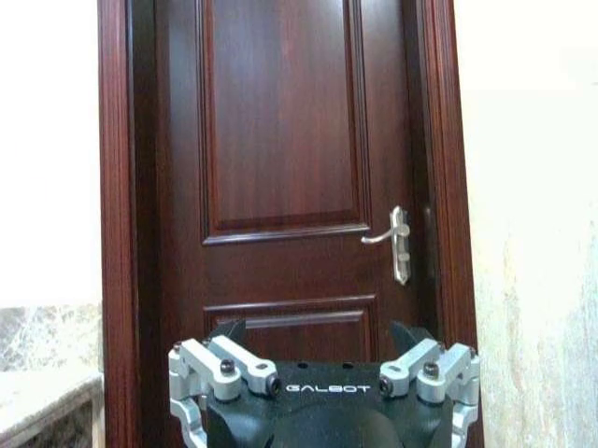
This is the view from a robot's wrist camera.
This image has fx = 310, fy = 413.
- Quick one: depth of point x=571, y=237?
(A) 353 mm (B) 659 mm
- (B) 659 mm
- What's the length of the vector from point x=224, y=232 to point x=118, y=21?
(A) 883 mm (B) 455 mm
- (B) 455 mm
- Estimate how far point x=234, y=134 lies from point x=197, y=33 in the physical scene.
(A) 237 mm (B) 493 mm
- (A) 237 mm
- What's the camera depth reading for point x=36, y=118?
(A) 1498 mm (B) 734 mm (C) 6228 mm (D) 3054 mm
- (B) 734 mm
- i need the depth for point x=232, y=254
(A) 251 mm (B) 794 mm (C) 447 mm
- (B) 794 mm
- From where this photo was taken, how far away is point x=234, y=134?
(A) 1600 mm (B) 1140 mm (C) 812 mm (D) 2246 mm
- (C) 812 mm
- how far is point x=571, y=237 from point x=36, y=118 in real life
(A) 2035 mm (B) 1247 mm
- (B) 1247 mm
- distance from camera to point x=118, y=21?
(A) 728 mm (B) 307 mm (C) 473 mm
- (A) 728 mm
